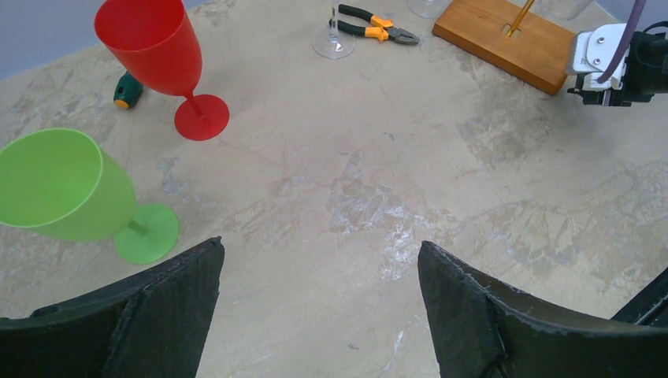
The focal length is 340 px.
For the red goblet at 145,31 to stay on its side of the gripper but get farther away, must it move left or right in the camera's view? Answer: left
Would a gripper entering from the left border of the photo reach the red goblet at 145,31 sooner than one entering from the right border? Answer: yes
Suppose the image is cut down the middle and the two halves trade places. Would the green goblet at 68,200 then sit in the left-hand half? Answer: no
